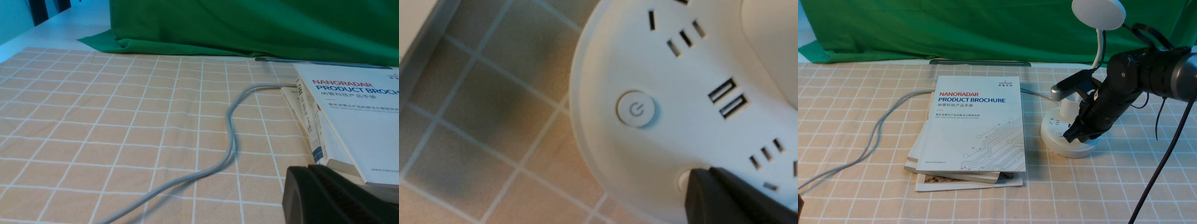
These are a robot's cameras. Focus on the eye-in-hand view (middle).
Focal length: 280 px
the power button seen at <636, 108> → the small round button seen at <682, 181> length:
4 cm
